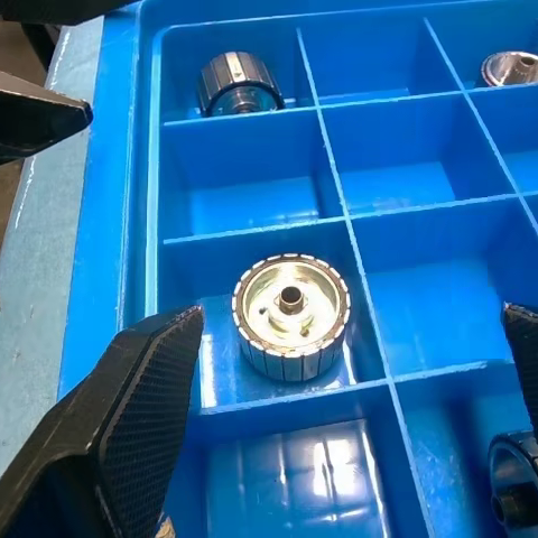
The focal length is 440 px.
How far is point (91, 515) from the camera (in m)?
0.057
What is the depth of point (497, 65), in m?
0.195
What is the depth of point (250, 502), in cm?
12.7
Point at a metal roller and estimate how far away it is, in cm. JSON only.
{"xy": [291, 299], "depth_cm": 13.7}
